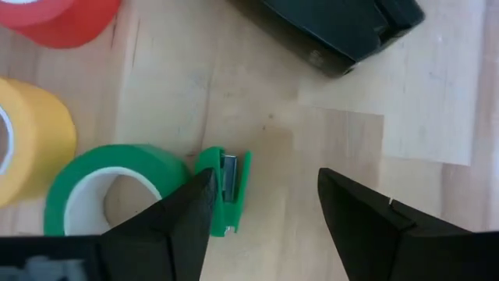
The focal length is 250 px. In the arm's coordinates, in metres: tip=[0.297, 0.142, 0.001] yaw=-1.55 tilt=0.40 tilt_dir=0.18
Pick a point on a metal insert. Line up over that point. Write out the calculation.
Metal insert: pixel (226, 183)
Spot straight below the gripper: (273, 181)
Gap right in the image ≈ -0.021 m
Gap up in the image ≈ -0.001 m
Image right, in the arm's axes = (cos(yaw), sin(yaw)) = (cos(-1.55), sin(-1.55)) = (0.021, -1.000)
Image up, in the arm's axes = (-sin(yaw), cos(yaw)) = (1.000, 0.021)
Move = gap right × image right + gap up × image up = -0.021 × (0.021, -1.000) + (-0.001) × (1.000, 0.021) = (-0.001, 0.021) m
New position = tip + move = (0.297, 0.142) + (-0.001, 0.021) = (0.296, 0.163) m
Distance to move = √((-0.001)² + 0.021²) = 0.021 m
Lined up to begin with (within 0.02 m)? 0.021 ≥ 0.02, so no
